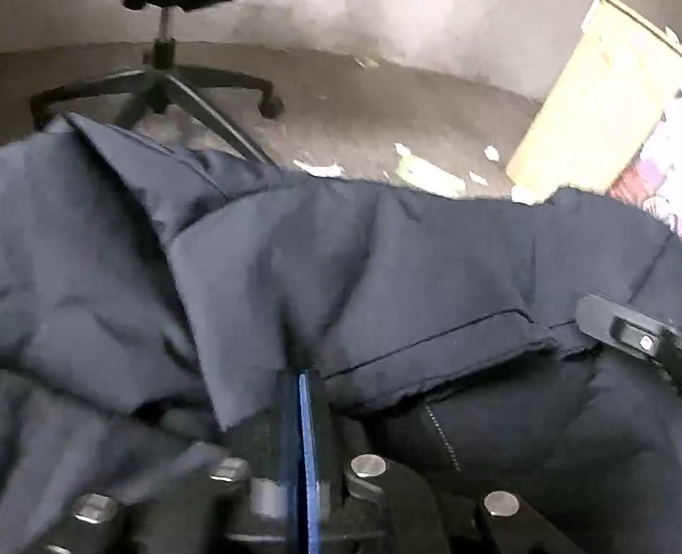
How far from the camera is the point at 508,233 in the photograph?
0.201 metres

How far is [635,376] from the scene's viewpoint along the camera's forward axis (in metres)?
0.182

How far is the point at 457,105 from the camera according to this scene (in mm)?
1614

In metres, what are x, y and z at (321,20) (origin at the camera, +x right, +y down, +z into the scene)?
(-0.051, -0.987, 1.442)

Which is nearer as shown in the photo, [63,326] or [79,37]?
[63,326]

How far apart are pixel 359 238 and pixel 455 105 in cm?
167.2

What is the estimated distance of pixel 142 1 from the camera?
2.239 ft

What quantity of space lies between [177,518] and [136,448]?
0.169 ft

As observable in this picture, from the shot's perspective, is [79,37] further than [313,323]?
Yes

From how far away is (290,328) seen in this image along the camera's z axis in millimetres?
134

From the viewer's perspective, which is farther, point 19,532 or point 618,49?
point 618,49

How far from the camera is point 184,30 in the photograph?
4.229ft

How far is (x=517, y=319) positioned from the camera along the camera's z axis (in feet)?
0.524

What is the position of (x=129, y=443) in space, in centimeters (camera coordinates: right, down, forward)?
(-5.7, 4.7, 10.2)

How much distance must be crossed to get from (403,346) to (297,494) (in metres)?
0.077

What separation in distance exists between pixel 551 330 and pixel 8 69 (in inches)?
61.18

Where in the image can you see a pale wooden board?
(599, 88)

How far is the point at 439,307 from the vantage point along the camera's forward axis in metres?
0.149

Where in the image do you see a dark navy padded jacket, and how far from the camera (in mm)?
(368, 262), 155 mm
